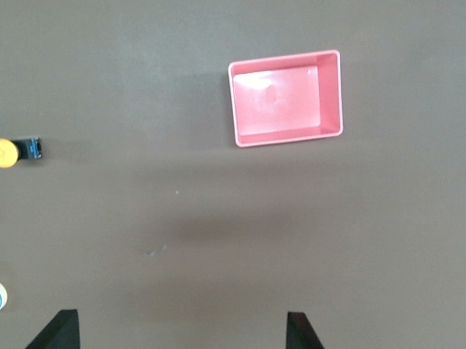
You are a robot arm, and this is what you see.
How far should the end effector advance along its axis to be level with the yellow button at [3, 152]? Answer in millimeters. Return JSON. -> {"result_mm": 304}
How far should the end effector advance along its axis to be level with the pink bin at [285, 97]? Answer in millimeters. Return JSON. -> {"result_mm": 385}
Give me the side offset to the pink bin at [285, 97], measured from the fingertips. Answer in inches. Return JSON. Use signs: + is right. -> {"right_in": 5.0}
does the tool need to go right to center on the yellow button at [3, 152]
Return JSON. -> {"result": false}
